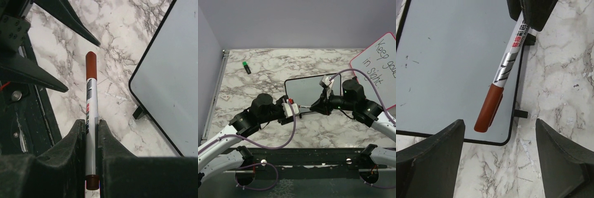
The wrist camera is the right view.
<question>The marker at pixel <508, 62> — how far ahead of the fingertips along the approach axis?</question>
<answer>0.026 metres</answer>
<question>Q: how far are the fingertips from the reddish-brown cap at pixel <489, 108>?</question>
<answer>0.017 metres</answer>
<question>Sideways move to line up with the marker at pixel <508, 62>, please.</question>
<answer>Right by 0.008 metres</answer>
